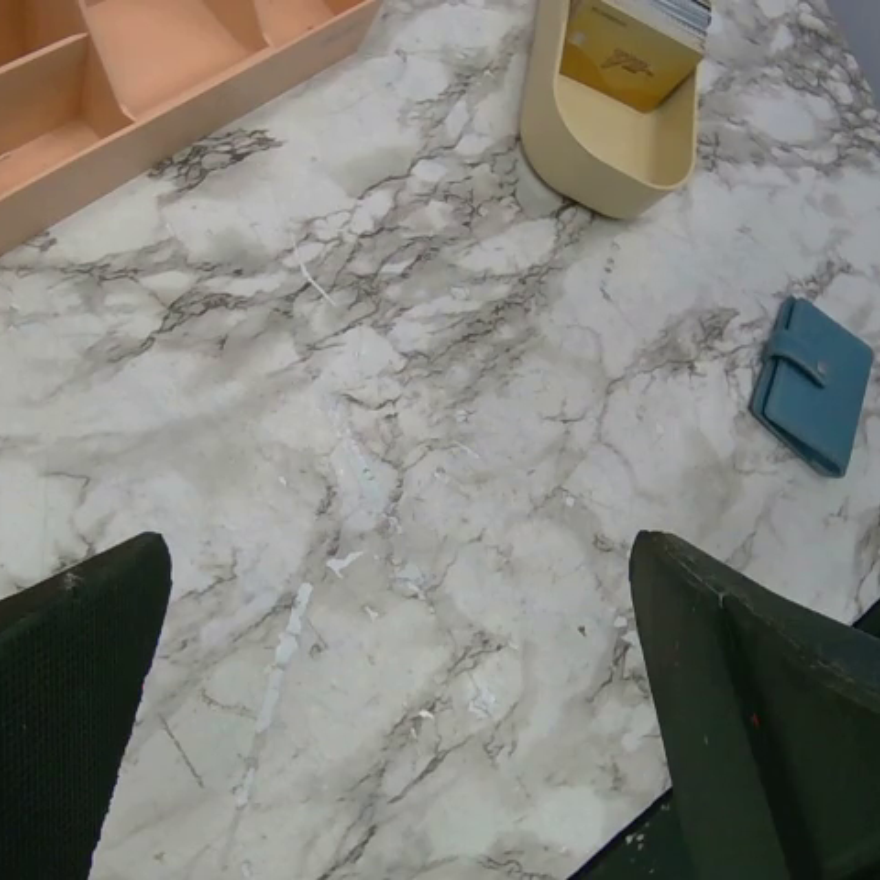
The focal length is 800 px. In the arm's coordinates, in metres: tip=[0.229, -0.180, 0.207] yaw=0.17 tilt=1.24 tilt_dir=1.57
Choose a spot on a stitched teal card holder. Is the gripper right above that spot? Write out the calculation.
Stitched teal card holder: at (811, 385)
Where the gripper would land: (199, 638)
Offset right in the picture ≈ 0.364 m
Offset up in the picture ≈ 0.170 m
Picture right, in the arm's axes = (cos(yaw), sin(yaw)) = (cos(0.17), sin(0.17)) = (0.986, 0.169)
Picture up, in the arm's axes = (-sin(yaw), cos(yaw)) = (-0.169, 0.986)
Move = offset right · picture right + offset up · picture up = 0.364 · (0.986, 0.169) + 0.170 · (-0.169, 0.986) = (0.330, 0.229) m
Goal = tip + move = (0.229, -0.180) + (0.330, 0.229) = (0.559, 0.049) m
Length of the move = √(0.330² + 0.229²) = 0.402 m
Lined up (within 0.02 m)? 0.402 ≥ 0.02, so no
